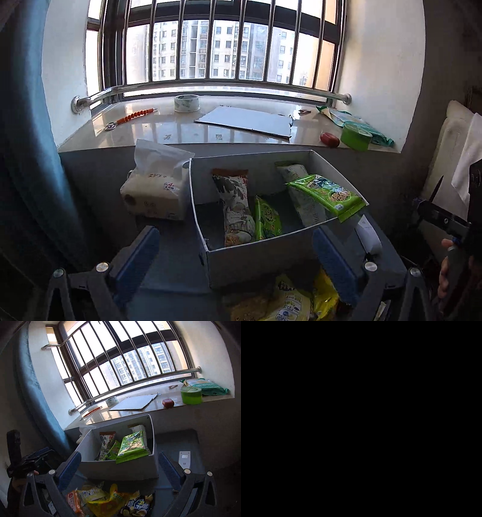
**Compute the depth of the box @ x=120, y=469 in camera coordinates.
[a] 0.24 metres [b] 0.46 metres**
[a]

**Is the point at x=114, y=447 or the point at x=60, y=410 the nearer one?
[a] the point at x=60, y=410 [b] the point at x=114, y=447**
[b]

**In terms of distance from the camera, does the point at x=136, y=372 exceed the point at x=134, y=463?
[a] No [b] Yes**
[b]

